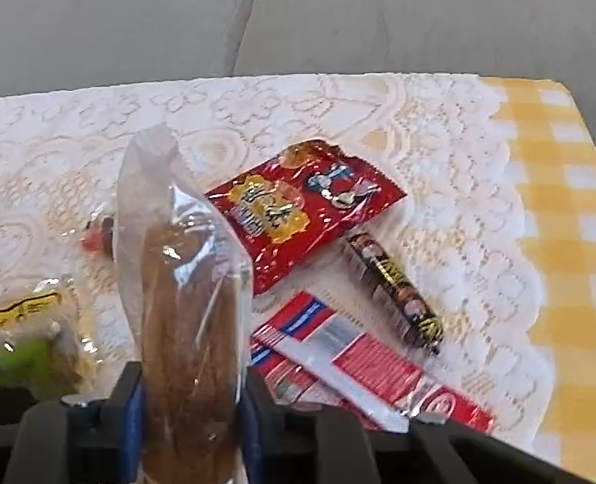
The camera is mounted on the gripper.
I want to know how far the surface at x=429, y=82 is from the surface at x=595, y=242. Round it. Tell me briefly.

21 cm

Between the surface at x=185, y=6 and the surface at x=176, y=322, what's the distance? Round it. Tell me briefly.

65 cm or so.

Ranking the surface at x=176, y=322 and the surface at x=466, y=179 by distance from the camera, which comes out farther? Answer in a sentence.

The surface at x=466, y=179 is the farther one.

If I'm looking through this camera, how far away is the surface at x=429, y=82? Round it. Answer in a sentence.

It's 49 cm away.

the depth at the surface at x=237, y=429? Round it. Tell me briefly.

Depth: 12 cm.

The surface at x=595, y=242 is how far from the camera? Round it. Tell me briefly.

Roughly 35 cm from the viewpoint.

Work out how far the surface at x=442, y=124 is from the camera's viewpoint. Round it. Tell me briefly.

Somewhere near 45 cm.

